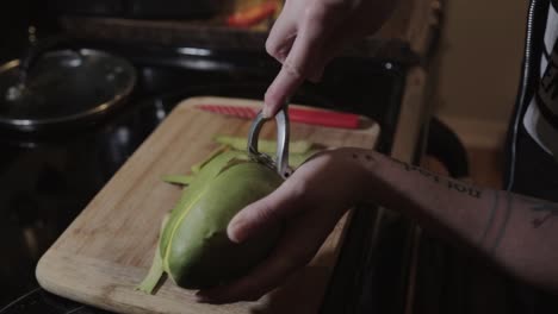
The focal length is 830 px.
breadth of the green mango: 12 cm.
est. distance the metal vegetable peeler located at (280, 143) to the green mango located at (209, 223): 13 cm.
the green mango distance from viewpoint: 78 cm.
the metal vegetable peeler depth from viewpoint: 85 cm.
